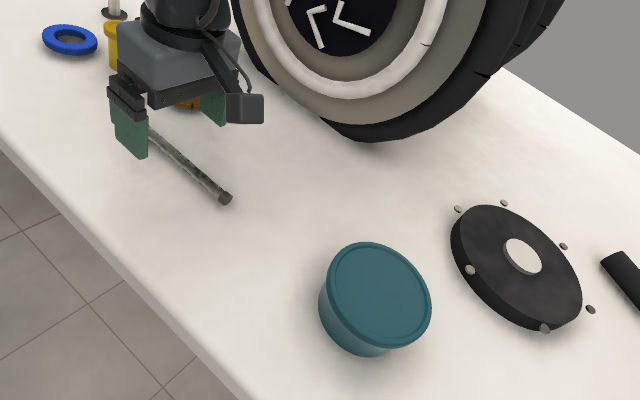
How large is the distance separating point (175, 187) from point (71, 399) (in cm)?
76.1

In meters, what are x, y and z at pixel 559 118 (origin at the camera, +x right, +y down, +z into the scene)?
(0.608, -0.207, 0.946)

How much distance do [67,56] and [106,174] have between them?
212mm

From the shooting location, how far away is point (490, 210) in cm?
53.7

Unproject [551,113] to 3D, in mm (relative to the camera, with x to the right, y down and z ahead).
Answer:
(590, -220, 950)

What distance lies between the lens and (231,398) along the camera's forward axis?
0.954 metres

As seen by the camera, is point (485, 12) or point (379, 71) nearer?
point (485, 12)

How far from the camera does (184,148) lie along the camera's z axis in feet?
1.456

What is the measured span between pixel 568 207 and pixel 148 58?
698 mm

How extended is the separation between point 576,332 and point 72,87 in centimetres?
68.7

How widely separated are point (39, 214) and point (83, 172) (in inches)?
36.67

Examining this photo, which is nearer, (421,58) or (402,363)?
(402,363)

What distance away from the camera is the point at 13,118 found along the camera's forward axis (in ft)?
1.278

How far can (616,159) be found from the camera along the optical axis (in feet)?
2.936

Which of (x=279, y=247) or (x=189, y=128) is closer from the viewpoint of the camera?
(x=279, y=247)

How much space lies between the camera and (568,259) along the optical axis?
561 mm

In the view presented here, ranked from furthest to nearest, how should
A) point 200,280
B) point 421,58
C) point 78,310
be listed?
point 78,310 > point 421,58 > point 200,280

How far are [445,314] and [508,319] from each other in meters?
0.087

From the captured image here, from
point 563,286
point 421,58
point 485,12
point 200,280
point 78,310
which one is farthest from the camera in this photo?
point 78,310

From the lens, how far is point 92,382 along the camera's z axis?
0.878 m

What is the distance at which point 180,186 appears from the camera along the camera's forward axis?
1.330 feet

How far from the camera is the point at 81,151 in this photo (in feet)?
1.284

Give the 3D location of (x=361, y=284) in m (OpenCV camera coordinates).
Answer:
(0.038, 0.077, 0.341)
